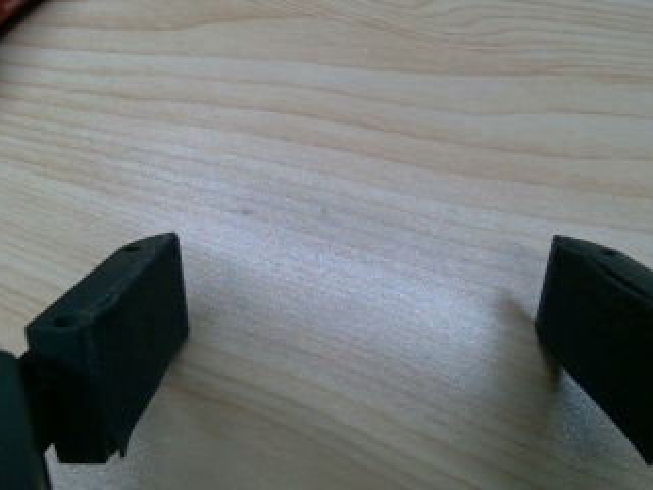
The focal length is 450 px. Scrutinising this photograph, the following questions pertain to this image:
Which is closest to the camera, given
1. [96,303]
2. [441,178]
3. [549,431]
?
[96,303]

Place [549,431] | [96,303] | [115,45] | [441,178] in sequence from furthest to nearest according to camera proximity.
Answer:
[115,45] > [441,178] > [549,431] > [96,303]

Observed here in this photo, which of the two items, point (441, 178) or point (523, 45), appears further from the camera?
point (523, 45)

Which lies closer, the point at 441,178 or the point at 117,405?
the point at 117,405

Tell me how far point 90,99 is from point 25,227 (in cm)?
4.5

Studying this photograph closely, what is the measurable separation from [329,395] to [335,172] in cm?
5.9

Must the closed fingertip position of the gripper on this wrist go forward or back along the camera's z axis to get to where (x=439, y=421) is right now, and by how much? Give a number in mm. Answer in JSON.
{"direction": "back", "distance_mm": 18}

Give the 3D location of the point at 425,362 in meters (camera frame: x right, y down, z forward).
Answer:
(0.022, 0.026, 0.100)

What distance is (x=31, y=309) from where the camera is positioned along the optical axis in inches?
4.11

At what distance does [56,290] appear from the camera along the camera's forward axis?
0.106 meters

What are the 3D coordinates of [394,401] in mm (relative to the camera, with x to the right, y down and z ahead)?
(15, 34, 96)

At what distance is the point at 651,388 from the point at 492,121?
88mm

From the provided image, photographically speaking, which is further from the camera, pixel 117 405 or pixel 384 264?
pixel 384 264

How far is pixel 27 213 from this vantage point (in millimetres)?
115

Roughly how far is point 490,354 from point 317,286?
4.3cm

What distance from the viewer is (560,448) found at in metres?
0.092

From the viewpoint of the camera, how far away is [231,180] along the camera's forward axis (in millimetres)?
121

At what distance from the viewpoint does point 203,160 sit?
0.405 feet

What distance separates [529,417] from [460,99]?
0.298 feet

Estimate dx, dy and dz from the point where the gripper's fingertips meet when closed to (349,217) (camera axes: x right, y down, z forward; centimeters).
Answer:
(-0.3, -1.4, 0.4)

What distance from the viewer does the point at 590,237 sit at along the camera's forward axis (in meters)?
0.115

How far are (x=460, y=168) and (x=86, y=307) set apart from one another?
99mm

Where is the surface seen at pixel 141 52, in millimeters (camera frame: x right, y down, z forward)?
(-60, -62, 142)

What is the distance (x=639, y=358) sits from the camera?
6.6 cm

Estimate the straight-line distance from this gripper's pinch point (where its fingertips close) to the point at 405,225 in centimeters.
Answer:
1.7

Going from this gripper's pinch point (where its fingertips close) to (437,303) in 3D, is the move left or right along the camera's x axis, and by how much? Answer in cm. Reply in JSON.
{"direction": "right", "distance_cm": 1.8}

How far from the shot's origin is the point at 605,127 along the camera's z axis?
0.131m
